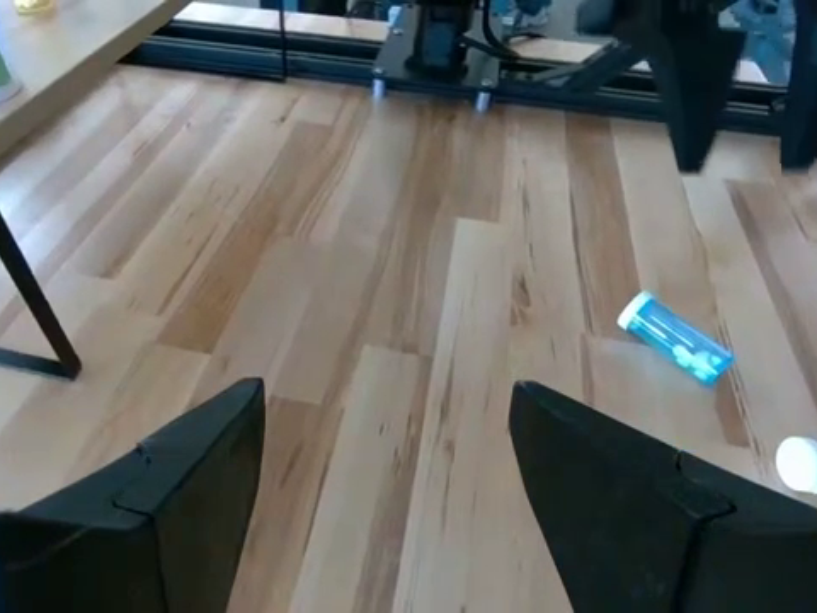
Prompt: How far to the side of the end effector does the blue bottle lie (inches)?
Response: right by 6.7 in

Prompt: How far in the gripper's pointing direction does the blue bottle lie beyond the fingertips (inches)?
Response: 8.4 in

